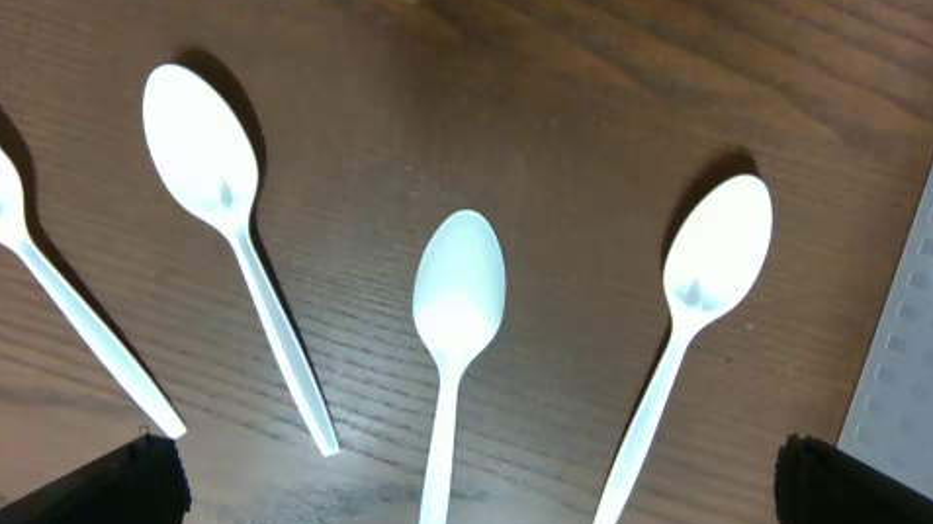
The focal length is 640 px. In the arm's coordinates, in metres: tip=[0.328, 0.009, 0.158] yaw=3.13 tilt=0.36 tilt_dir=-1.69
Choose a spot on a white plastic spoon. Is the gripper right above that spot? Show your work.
White plastic spoon: at (460, 278)
Spot straight below the gripper: (452, 290)
Error right in the picture: about 0.003 m
Error up in the picture: about 0.004 m
Picture right, in the arm's axes = (cos(yaw), sin(yaw)) = (cos(3.13), sin(3.13)) = (-1.000, 0.012)
Picture up, in the arm's axes = (-sin(yaw), cos(yaw)) = (-0.012, -1.000)
Move = error right * picture right + error up * picture up = 0.003 * (-1.000, 0.012) + 0.004 * (-0.012, -1.000) = (-0.003, -0.004) m
Target = tip + move = (0.328, 0.009) + (-0.003, -0.004) = (0.325, 0.005) m
Length of the move = sqrt((-0.003)^2 + (-0.004)^2) = 0.005 m
Lined up (within 0.02 m)? 0.005 < 0.02, so yes
